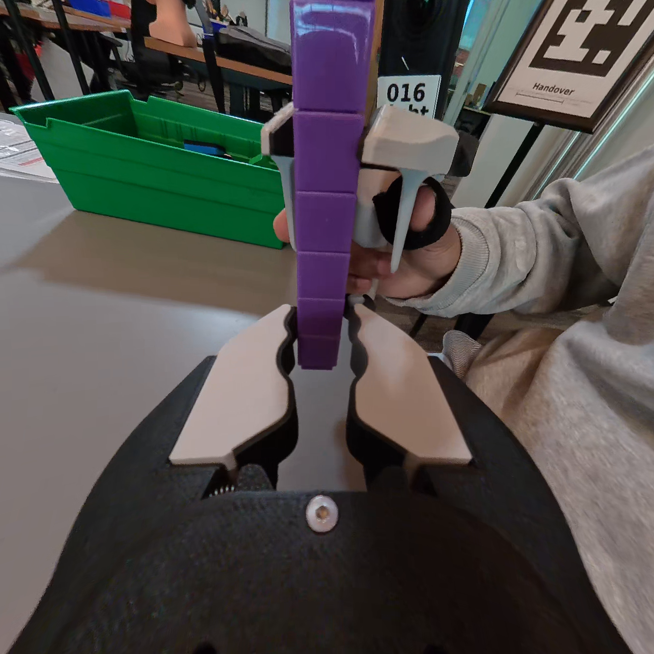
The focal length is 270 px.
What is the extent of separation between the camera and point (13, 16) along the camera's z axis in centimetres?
70.1

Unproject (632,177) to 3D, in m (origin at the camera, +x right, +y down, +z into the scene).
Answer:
(0.274, -0.134, 0.246)

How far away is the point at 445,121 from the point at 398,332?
13.916 feet

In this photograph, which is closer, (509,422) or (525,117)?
(509,422)

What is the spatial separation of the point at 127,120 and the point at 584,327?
0.65 meters

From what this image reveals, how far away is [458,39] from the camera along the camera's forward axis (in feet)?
0.51

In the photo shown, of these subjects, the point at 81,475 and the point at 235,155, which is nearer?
the point at 81,475

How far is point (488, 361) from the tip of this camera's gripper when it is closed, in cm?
25.9

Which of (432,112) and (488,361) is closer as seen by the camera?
(432,112)

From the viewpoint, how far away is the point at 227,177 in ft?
1.01

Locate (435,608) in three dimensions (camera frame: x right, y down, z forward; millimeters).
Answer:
(16, 41, 40)

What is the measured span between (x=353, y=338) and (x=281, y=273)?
0.792 feet

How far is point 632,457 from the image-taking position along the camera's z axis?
188mm

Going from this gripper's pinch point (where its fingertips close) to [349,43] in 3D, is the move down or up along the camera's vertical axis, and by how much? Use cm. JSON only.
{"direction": "up", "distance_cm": 5.8}

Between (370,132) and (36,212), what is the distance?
1.466ft

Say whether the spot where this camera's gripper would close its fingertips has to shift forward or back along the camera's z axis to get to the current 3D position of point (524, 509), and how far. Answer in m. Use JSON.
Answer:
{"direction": "back", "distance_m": 0.090}

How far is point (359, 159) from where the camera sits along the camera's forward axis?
0.08 metres

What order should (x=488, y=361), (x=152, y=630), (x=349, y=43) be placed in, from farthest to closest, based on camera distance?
(x=488, y=361), (x=349, y=43), (x=152, y=630)

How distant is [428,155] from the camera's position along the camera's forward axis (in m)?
0.09

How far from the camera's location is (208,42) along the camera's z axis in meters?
1.21

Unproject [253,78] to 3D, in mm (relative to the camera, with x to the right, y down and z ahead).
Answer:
(-359, -1216, 1341)

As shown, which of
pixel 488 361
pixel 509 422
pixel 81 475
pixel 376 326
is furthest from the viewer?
pixel 488 361

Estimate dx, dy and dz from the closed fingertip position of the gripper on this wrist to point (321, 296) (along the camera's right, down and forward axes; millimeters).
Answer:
(-1, -3, -34)

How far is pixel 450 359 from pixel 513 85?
693 mm

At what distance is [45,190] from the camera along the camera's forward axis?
367 mm

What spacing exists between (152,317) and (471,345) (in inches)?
15.46

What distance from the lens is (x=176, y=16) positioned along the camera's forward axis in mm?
1199
